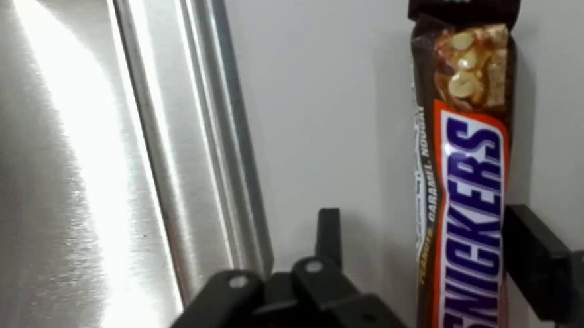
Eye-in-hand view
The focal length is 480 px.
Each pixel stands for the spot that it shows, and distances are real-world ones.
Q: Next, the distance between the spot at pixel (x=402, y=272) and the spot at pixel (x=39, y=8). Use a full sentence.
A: The 3D distance between the spot at pixel (x=402, y=272) and the spot at pixel (x=39, y=8) comes to 23.1 cm.
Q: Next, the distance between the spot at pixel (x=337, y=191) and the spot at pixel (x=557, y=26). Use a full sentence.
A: The 3D distance between the spot at pixel (x=337, y=191) and the spot at pixel (x=557, y=26) comes to 9.2 cm.
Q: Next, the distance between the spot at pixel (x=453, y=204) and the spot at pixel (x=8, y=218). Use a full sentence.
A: The 3D distance between the spot at pixel (x=453, y=204) and the spot at pixel (x=8, y=218) comes to 26.1 cm.
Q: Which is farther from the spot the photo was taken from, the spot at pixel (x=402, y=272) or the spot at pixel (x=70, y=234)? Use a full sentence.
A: Comparing the spot at pixel (x=402, y=272) with the spot at pixel (x=70, y=234), the object at greater depth is the spot at pixel (x=70, y=234).
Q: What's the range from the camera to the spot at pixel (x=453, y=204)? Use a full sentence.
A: The spot at pixel (x=453, y=204) lies at roughly 14.4 cm from the camera.
